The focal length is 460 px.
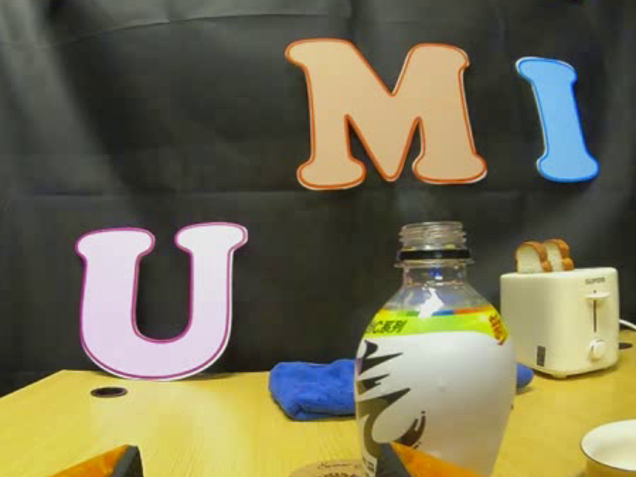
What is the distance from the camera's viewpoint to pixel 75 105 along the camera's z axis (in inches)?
25.09

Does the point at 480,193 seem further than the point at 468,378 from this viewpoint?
Yes

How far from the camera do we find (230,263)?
0.64 meters

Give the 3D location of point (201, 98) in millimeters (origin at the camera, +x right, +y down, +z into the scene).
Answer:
(-176, -252, 663)

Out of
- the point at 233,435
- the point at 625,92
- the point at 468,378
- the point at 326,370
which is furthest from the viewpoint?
the point at 625,92

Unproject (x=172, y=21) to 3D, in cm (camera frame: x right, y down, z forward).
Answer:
(-23.7, -42.9, 67.1)

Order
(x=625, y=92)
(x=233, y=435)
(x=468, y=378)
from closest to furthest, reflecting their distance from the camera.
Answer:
1. (x=468, y=378)
2. (x=233, y=435)
3. (x=625, y=92)

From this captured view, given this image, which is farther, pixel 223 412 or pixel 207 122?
pixel 207 122

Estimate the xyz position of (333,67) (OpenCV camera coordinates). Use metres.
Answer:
(0.032, -0.311, 0.680)

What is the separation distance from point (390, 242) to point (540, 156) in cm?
34.3

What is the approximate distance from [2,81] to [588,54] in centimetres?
116.5

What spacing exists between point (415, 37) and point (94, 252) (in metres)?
0.67

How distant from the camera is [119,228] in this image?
640 millimetres

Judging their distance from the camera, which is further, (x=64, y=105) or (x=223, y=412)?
(x=64, y=105)

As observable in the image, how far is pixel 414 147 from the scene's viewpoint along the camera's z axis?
69.7 centimetres

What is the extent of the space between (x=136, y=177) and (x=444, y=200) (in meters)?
0.48

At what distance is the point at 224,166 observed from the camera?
65.9cm

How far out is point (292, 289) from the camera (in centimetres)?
66.0

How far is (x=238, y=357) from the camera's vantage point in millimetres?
643

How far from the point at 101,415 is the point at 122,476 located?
38.9cm

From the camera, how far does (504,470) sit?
0.28m

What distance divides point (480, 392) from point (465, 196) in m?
0.62

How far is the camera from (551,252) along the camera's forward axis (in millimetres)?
567
